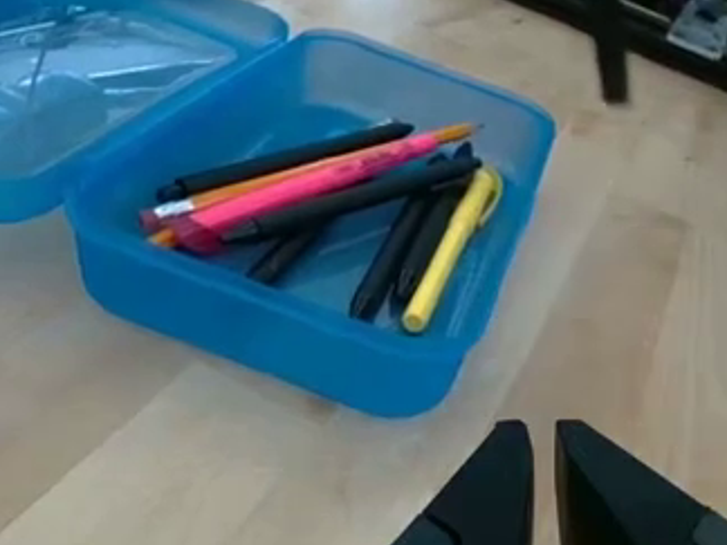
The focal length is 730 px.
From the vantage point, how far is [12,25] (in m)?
0.378

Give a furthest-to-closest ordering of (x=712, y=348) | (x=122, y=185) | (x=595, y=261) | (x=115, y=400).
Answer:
(x=595, y=261), (x=712, y=348), (x=122, y=185), (x=115, y=400)

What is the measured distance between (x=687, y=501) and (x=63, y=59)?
362mm

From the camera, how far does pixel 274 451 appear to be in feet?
0.704

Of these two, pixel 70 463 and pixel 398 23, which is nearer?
pixel 70 463

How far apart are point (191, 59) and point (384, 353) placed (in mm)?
235

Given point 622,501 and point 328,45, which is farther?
point 328,45

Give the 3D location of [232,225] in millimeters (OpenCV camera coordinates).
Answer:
(-46, -16, 272)

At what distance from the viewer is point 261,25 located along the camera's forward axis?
0.385 metres

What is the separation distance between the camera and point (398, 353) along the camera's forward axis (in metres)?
0.211

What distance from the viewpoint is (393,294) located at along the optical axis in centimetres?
27.4

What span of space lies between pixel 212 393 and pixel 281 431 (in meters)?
0.025

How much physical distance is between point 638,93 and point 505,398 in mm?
348

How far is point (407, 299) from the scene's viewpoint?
0.271 meters

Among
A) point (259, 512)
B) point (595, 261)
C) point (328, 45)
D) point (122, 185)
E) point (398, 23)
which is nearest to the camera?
point (259, 512)

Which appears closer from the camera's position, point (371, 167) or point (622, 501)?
point (622, 501)

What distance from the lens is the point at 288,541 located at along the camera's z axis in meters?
0.192

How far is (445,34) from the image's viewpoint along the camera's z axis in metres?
0.517

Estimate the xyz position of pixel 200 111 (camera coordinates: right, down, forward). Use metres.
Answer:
(-0.062, -0.062, 0.298)

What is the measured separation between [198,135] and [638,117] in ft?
1.009

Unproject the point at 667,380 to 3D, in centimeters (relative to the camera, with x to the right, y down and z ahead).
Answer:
(11.9, 4.2, 27.0)

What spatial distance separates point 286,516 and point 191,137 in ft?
0.522

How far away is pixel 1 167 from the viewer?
292 mm
